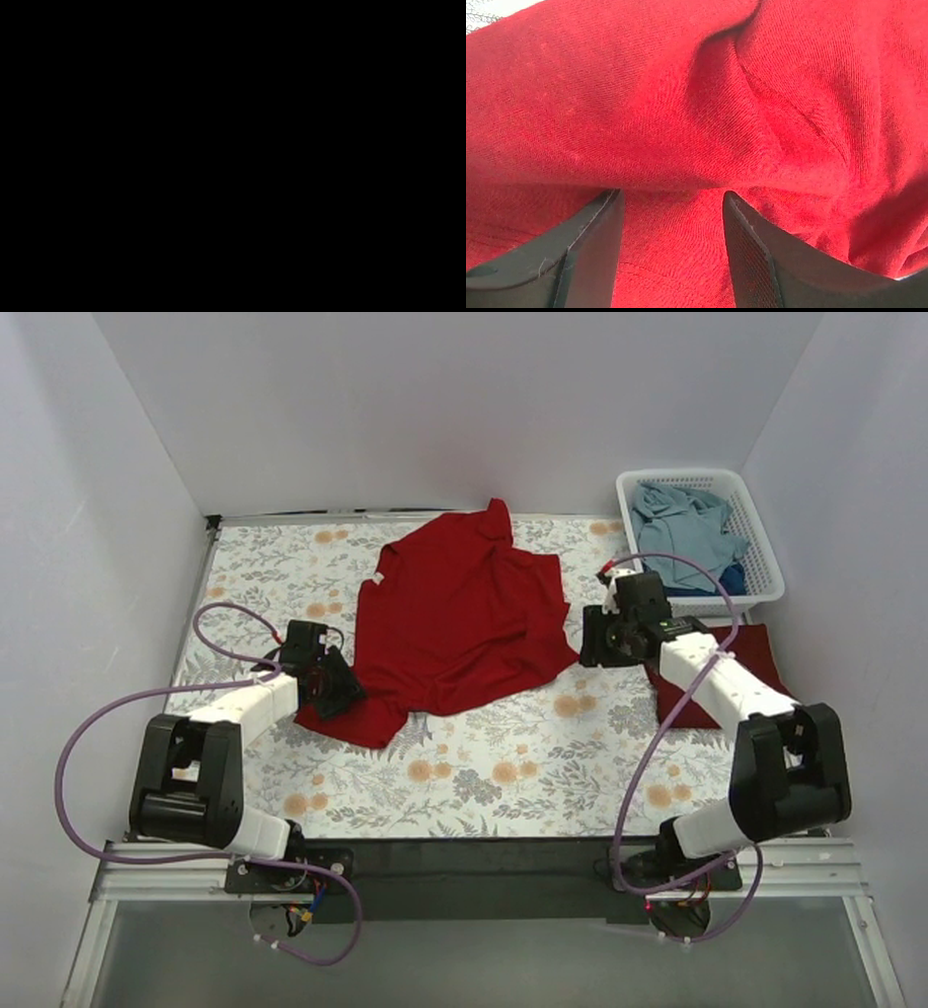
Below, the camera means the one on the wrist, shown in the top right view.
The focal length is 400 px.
<question>Along the gripper's pointing direction, how far is the fingertip plane from the red cloth at pixel x=661, y=107? Answer in metres.</question>
<answer>0.014 m</answer>
